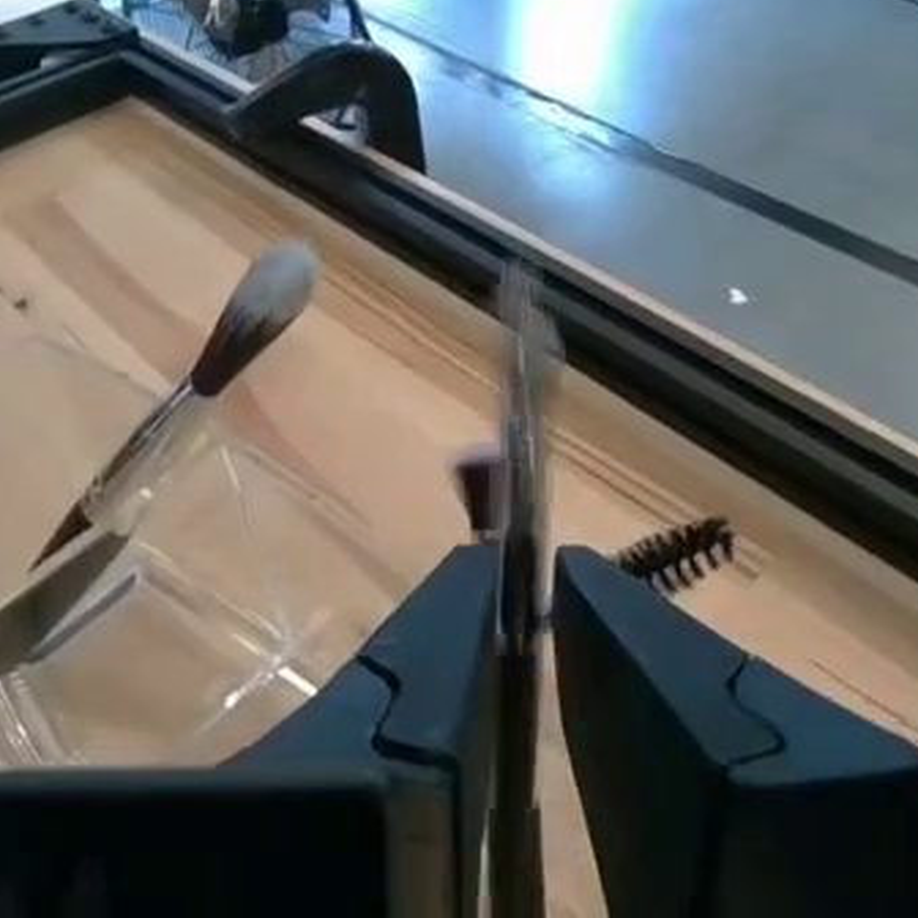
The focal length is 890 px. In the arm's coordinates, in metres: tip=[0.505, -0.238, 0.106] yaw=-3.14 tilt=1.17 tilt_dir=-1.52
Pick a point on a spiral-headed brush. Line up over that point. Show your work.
Spiral-headed brush: at (676, 553)
Where the gripper would land: (559, 888)
Error right in the picture ≈ 0.037 m
Error up in the picture ≈ 0.082 m
Picture right, in the arm's axes = (cos(yaw), sin(yaw)) = (cos(-3.14), sin(-3.14)) = (-1.000, -0.002)
Picture up, in the arm's axes = (-sin(yaw), cos(yaw)) = (0.002, -1.000)
Move = error right × picture right + error up × picture up = 0.037 × (-1.000, -0.002) + 0.082 × (0.002, -1.000) = (-0.037, -0.082) m
Goal = tip + move = (0.505, -0.238) + (-0.037, -0.082) = (0.468, -0.320) m
Length of the move = √((-0.037)² + (-0.082)²) = 0.090 m
Lined up before the move (within 0.02 m)? 0.090 ≥ 0.02, so no
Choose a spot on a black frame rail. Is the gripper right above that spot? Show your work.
Black frame rail: at (378, 168)
Where the gripper would land: (559, 888)
Error right in the picture ≈ -0.049 m
Error up in the picture ≈ 0.254 m
Picture right, in the arm's axes = (cos(yaw), sin(yaw)) = (cos(-3.14), sin(-3.14)) = (-1.000, -0.002)
Picture up, in the arm's axes = (-sin(yaw), cos(yaw)) = (0.002, -1.000)
Move = error right × picture right + error up × picture up = -0.049 × (-1.000, -0.002) + 0.254 × (0.002, -1.000) = (0.050, -0.254) m
Goal = tip + move = (0.505, -0.238) + (0.050, -0.254) = (0.555, -0.492) m
Length of the move = √(0.050² + (-0.254)²) = 0.259 m
Lined up (within 0.02 m)? 0.259 ≥ 0.02, so no
